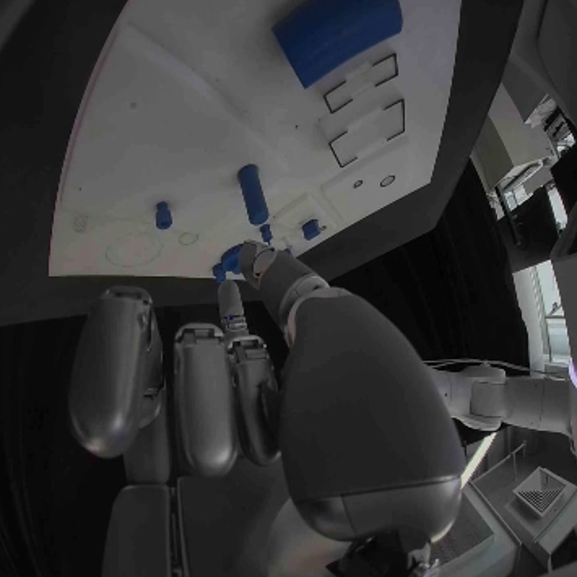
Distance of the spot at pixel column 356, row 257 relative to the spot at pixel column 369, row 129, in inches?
19.8 inches
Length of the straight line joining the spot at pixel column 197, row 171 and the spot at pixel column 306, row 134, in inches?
3.6 inches
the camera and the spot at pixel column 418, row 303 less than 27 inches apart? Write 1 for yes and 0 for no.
0
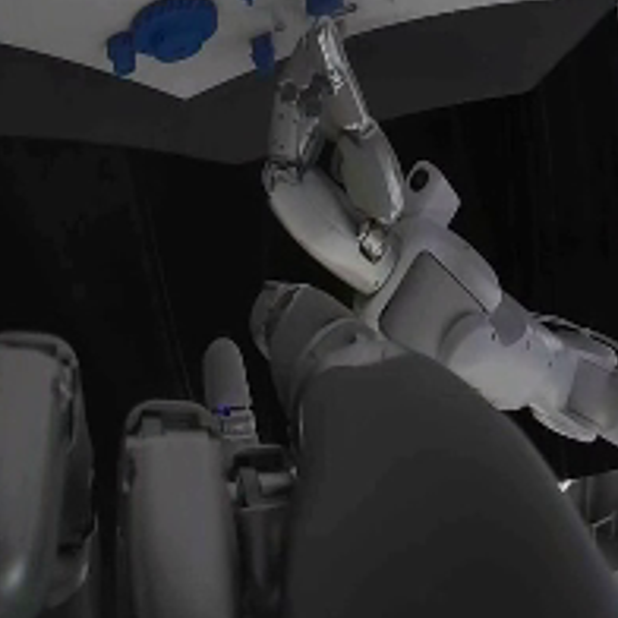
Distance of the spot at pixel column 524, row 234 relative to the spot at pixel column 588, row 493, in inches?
71.9 inches
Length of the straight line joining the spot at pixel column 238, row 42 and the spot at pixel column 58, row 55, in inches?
5.9 inches
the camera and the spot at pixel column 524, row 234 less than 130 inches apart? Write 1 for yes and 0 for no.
1
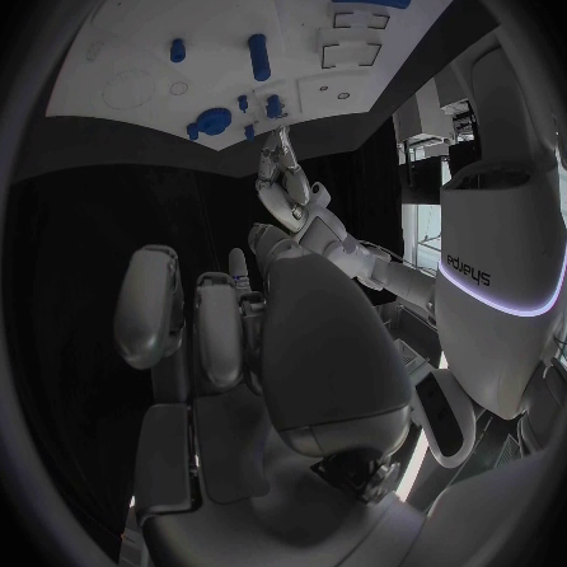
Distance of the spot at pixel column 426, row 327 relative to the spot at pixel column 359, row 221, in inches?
81.8 inches
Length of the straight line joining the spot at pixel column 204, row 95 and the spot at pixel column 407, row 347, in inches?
128.9 inches
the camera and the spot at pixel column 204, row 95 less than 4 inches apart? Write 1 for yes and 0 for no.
0
